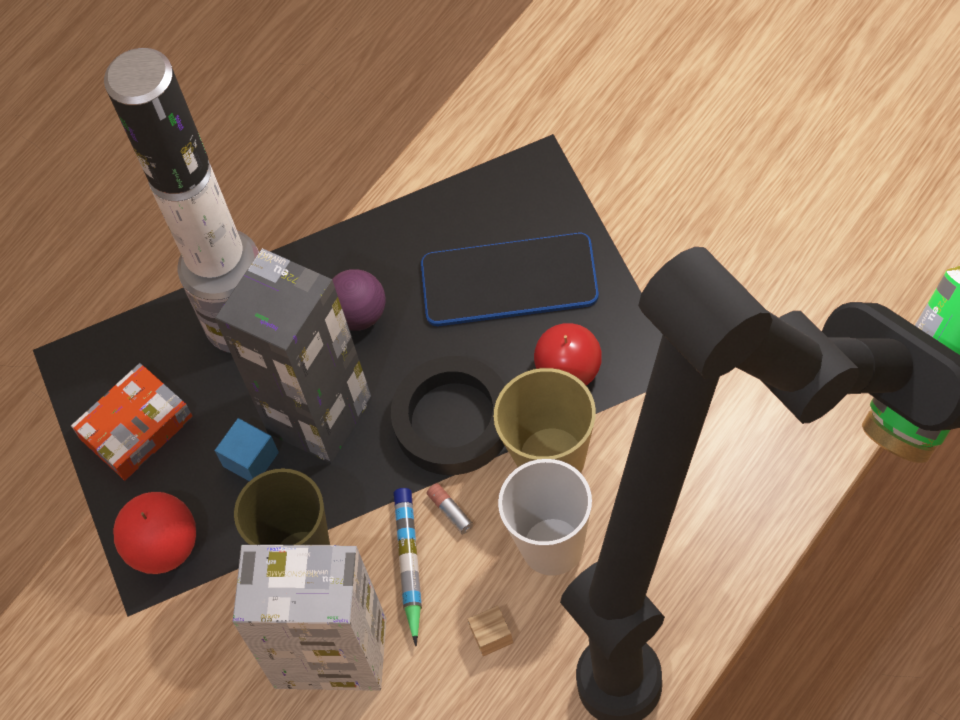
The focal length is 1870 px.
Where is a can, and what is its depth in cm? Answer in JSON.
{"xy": [202, 227], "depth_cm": 158.2}
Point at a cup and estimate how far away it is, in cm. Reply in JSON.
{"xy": [546, 417], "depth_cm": 165.9}
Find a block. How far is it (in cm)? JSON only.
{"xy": [490, 630], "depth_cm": 156.9}
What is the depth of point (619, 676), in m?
1.476
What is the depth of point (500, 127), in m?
1.835
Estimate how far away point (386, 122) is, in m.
2.850
